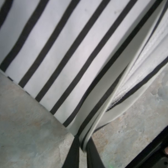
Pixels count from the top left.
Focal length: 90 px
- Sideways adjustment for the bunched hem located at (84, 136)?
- Right: 3mm
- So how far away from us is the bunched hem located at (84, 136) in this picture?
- 90mm
